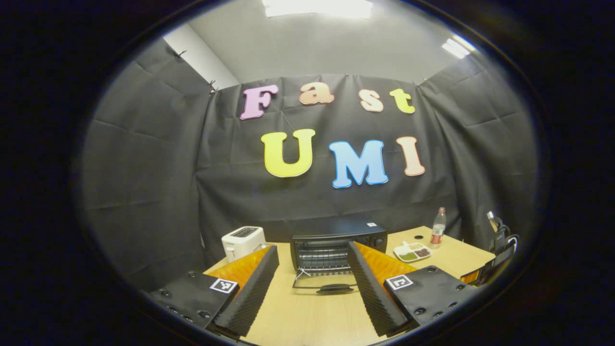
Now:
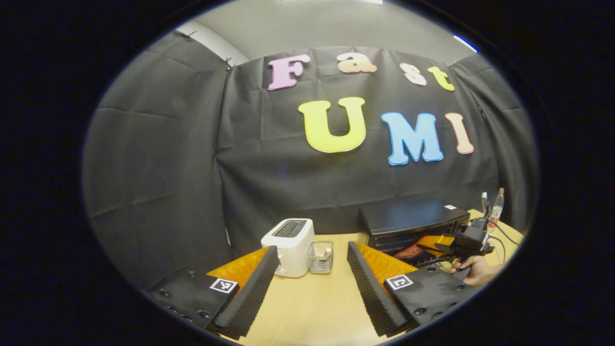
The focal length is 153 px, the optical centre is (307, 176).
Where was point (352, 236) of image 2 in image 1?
hidden
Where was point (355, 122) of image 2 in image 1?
[304, 152]
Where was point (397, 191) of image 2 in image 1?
[339, 209]
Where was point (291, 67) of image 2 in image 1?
[261, 97]
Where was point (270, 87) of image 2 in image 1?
[241, 117]
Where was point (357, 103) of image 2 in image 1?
[309, 134]
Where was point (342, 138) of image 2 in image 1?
[292, 165]
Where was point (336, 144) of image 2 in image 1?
[287, 171]
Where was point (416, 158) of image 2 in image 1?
[359, 182]
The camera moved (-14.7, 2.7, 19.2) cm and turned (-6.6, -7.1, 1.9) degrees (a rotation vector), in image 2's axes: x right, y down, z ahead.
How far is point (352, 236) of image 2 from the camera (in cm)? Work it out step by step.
Match in image 1: hidden, so can't triangulate
Estimated depth ≈ 67.5 cm
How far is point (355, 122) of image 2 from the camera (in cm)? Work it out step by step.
Match in image 1: (304, 152)
Lens distortion: too large to triangulate
Estimated depth ≈ 69.6 cm
